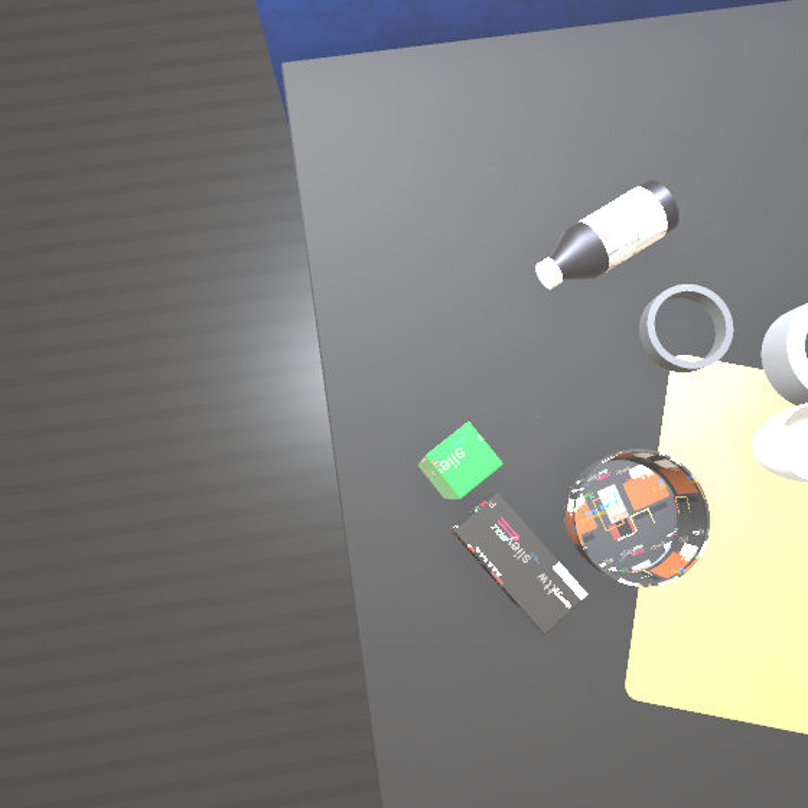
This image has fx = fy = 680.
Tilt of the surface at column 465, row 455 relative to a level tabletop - 0 degrees
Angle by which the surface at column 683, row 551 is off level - 85 degrees
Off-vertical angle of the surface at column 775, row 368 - 0 degrees
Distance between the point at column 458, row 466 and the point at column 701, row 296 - 365 mm
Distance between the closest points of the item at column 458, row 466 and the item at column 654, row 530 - 91 mm
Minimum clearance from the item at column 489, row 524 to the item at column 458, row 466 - 25 mm
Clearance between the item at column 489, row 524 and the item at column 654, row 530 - 22 mm
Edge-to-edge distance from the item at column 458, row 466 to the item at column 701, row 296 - 224 mm
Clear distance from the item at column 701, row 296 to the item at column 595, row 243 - 50 mm
